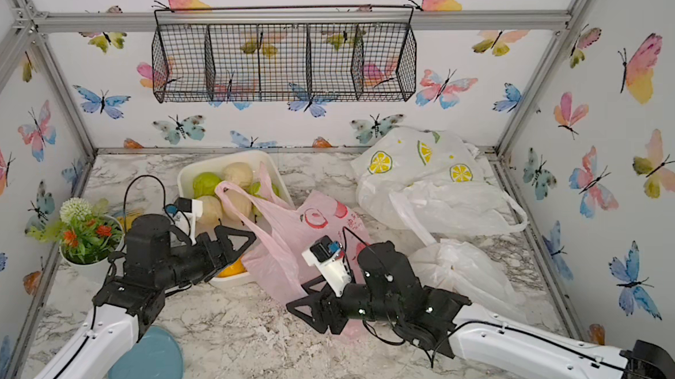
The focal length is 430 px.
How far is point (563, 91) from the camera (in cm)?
101.3
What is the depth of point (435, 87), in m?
1.12
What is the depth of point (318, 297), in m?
0.69
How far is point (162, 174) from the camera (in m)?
1.19
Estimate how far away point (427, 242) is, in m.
0.88
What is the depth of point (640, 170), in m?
0.80
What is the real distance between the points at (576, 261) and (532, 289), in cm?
17.2
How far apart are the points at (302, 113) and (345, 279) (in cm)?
59.3
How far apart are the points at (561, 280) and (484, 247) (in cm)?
19.5
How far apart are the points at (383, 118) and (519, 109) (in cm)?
35.0
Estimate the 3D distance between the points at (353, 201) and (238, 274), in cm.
36.9
